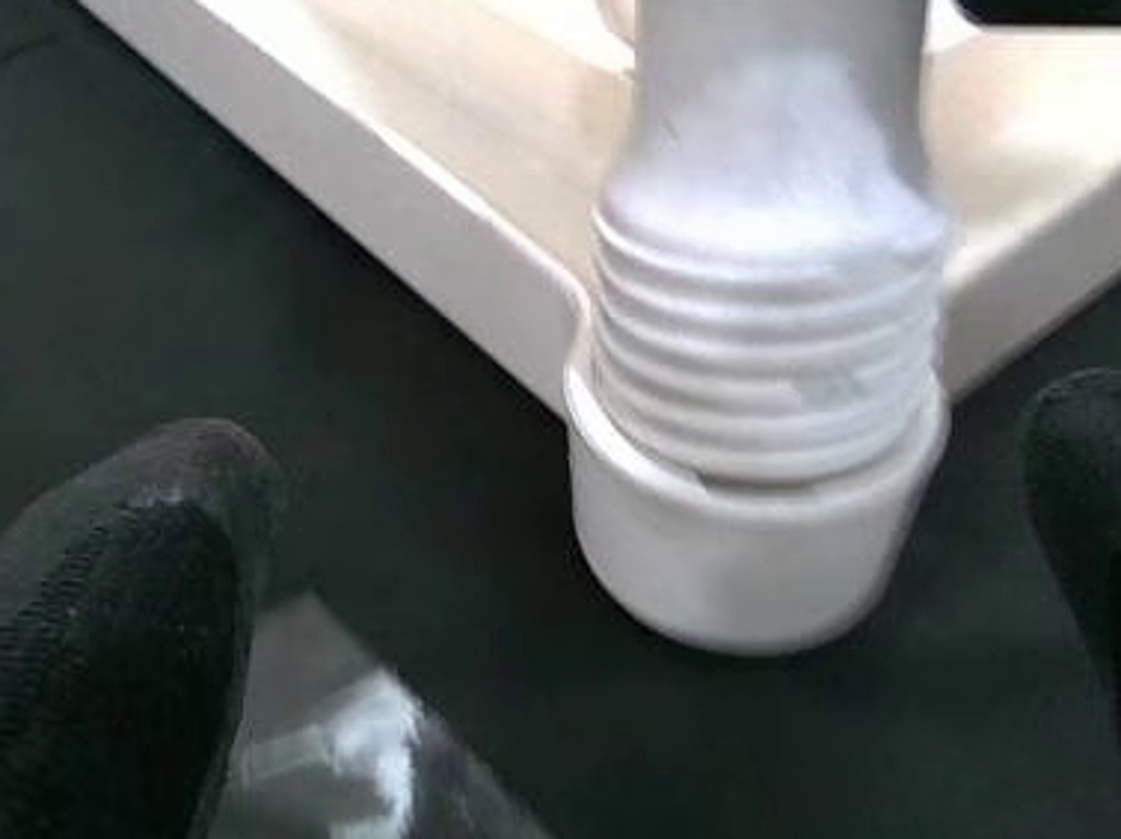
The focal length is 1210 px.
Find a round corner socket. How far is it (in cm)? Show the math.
Position in the image: (725, 567)
Opposite edges: (575, 503), (909, 523)
Size in pixels = sqrt((909 - 575)^2 + (523 - 503)^2) = 335 px
Actual size: about 4.7 cm
Distance from the camera = focal length * actual size / size in pixels = 1210 * 4.7 / 335 = 17.0 cm
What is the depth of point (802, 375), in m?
0.14
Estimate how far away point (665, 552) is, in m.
0.17
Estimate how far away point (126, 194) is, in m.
0.27
